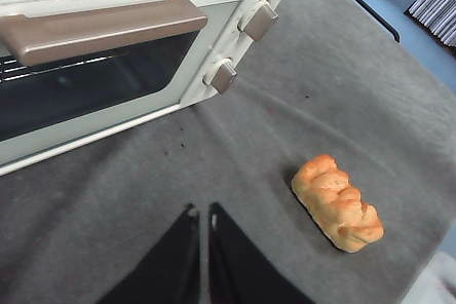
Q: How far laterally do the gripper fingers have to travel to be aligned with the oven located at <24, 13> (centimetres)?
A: left: 9.3 centimetres
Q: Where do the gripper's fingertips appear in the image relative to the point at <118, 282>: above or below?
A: above
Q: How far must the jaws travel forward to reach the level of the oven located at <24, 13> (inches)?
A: 5.3 inches
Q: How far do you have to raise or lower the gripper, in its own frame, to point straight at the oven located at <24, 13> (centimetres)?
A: up: 3.2 centimetres
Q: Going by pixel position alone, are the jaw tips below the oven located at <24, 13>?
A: yes
